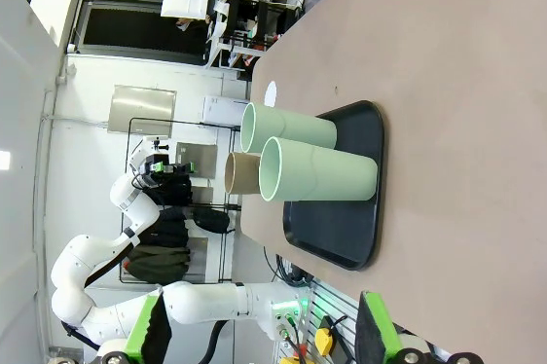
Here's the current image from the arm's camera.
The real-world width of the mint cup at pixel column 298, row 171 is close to 7.1 cm.
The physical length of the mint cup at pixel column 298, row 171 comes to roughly 17.2 cm.
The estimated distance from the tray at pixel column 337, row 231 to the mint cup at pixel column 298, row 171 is 20.2 cm.
